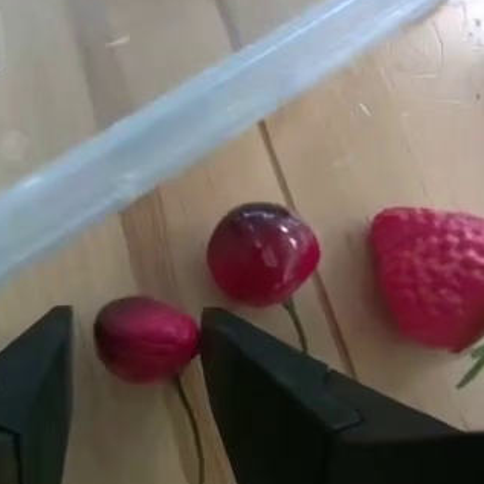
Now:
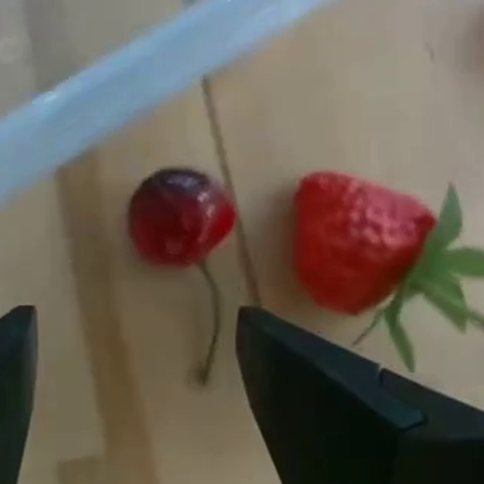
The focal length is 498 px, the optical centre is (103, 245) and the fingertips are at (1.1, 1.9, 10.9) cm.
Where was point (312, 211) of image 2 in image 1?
[397, 243]
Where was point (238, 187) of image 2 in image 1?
[313, 227]
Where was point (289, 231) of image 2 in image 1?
[366, 270]
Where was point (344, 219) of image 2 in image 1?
[440, 243]
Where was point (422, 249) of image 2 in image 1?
out of view
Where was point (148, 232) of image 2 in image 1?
[230, 269]
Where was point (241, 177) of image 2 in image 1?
[311, 219]
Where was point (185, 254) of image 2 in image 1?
[270, 290]
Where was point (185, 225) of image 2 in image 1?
[270, 260]
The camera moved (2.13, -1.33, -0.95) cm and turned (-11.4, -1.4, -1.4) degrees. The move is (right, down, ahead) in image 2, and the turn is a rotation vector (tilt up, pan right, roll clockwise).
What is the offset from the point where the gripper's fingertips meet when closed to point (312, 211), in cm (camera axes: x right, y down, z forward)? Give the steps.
Same point in image 1: (397, 243)
Lens distortion: small
With the camera's turn undone = (397, 243) rotated by (11.4, 1.4, 1.4) degrees = (421, 149)
Parallax in x = 421 - 312 = 109 px
Pixels from centre = 421 - 103 = 318 px
Depth = (focal length * move right - pixels from centre * move ahead) / parallax = (498 * 2.13 - 318 * (-0.95)) / 109 = (1060.74 - (-302.1)) / 109 = 1362.84 / 109 = 12.5 cm
Right of the camera = (x - centre x) * depth / focal length = (312 - 103) * 12.5 / 498 = 5.2 cm
Down from the camera = (y - centre y) * depth / focal length = (211 - 245) * 12.5 / 498 = -0.9 cm
From the fingertips = (right, down, depth) - fingertips = (5.2, -0.9, 12.5) - (1.1, 1.9, 10.9) = (4.1, -2.8, 1.6) cm
Would closing now pinch that exact spot? no
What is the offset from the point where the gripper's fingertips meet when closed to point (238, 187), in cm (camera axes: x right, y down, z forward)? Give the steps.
Same point in image 1: (313, 227)
Lens distortion: small
With the camera's turn undone = (313, 227) rotated by (11.4, 1.4, 1.4) degrees = (335, 131)
Parallax in x = 335 - 238 = 97 px
Pixels from centre = 335 - 103 = 232 px
Depth = (focal length * move right - pixels from centre * move ahead) / parallax = (498 * 2.13 - 232 * (-0.95)) / 97 = (1060.74 - (-220.4)) / 97 = 1281.14 / 97 = 13.2 cm
Right of the camera = (x - centre x) * depth / focal length = (238 - 103) * 13.2 / 498 = 3.6 cm
Down from the camera = (y - centre y) * depth / focal length = (187 - 245) * 13.2 / 498 = -1.5 cm
From the fingertips = (right, down, depth) - fingertips = (3.6, -1.5, 13.2) - (1.1, 1.9, 10.9) = (2.5, -3.4, 2.3) cm
Would closing now pinch that exact spot? no
